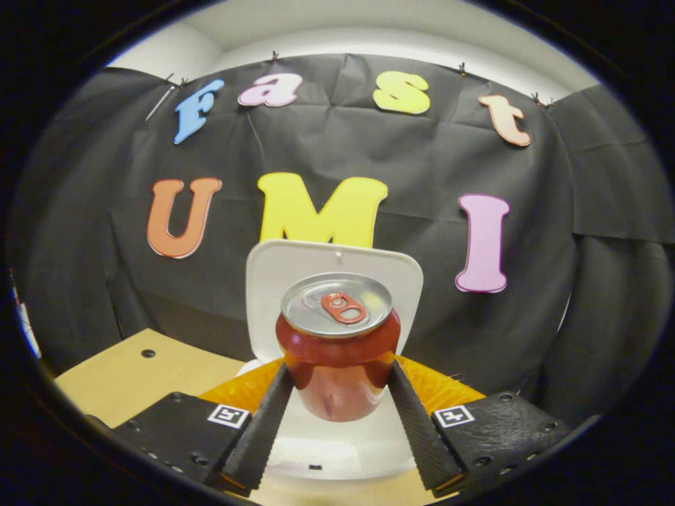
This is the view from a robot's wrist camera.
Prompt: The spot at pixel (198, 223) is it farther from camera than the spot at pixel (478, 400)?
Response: yep

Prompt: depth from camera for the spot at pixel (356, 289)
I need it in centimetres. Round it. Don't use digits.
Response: eleven centimetres

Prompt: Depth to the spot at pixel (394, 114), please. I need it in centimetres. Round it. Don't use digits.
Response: fifty-five centimetres

